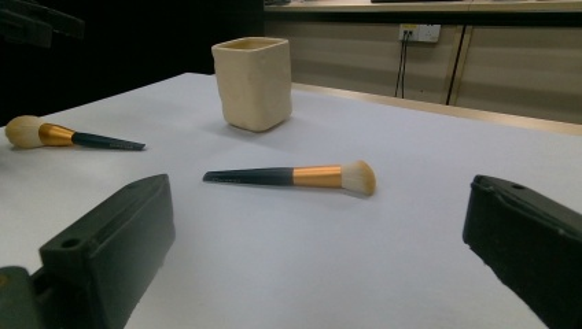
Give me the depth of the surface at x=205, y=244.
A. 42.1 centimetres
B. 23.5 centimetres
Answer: B. 23.5 centimetres
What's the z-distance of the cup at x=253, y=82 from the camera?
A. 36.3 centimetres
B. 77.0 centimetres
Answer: A. 36.3 centimetres
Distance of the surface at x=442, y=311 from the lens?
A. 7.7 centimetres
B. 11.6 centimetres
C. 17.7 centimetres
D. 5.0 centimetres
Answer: C. 17.7 centimetres
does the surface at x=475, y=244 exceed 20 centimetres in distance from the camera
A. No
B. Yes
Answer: A. No
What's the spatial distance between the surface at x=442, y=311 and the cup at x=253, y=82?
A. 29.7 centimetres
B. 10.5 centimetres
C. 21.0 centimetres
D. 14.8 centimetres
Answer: A. 29.7 centimetres
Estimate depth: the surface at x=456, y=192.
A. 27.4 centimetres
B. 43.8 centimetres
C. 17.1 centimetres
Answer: A. 27.4 centimetres
